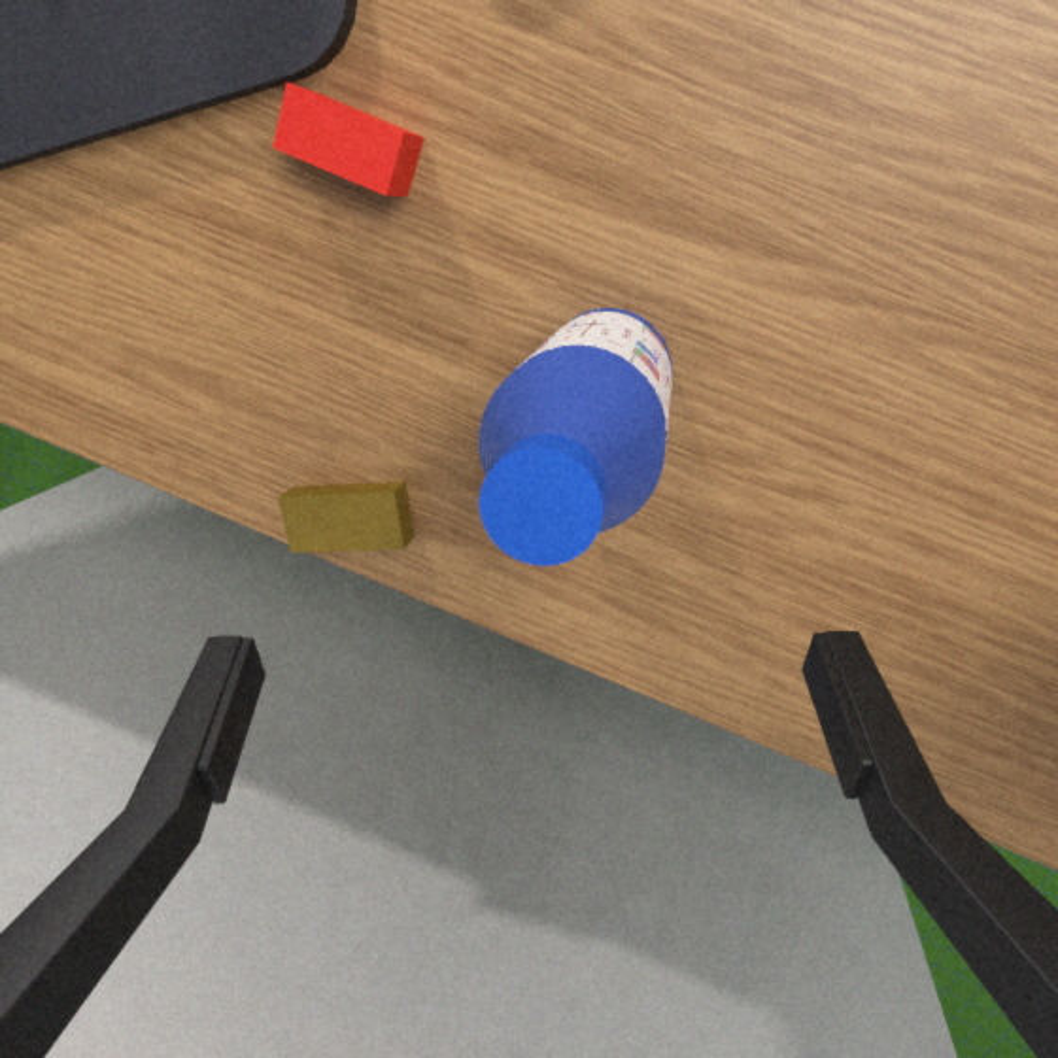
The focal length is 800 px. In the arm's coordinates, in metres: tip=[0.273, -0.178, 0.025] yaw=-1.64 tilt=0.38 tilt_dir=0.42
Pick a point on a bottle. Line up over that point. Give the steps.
Bottle: at (586, 410)
Going straight down, the gripper lands at: (582, 513)
Error right in the picture ≈ -0.003 m
Error up in the picture ≈ 0.018 m
Picture right, in the arm's axes = (cos(yaw), sin(yaw)) = (cos(-1.64), sin(-1.64)) = (-0.069, -0.998)
Picture up, in the arm's axes = (-sin(yaw), cos(yaw)) = (0.998, -0.069)
Move = error right × picture right + error up × picture up = -0.003 × (-0.069, -0.998) + 0.018 × (0.998, -0.069) = (0.018, 0.002) m
Goal = tip + move = (0.273, -0.178) + (0.018, 0.002) = (0.291, -0.176) m
Length of the move = √(0.018² + 0.002²) = 0.018 m
Already lined up (within 0.02 m)? 0.018 < 0.02, so yes
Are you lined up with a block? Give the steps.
Block: at (346, 142)
Going straight down, the gripper lands at: (582, 513)
Error right in the picture ≈ -0.112 m
Error up in the picture ≈ 0.093 m
Picture right, in the arm's axes = (cos(yaw), sin(yaw)) = (cos(-1.64), sin(-1.64)) = (-0.069, -0.998)
Picture up, in the arm's axes = (-sin(yaw), cos(yaw)) = (0.998, -0.069)
Move = error right × picture right + error up × picture up = -0.112 × (-0.069, -0.998) + 0.093 × (0.998, -0.069) = (0.101, 0.105) m
Goal = tip + move = (0.273, -0.178) + (0.101, 0.105) = (0.374, -0.073) m
Length of the move = √(0.101² + 0.105²) = 0.146 m
Lined up (within 0.02 m)? 0.146 ≥ 0.02, so no
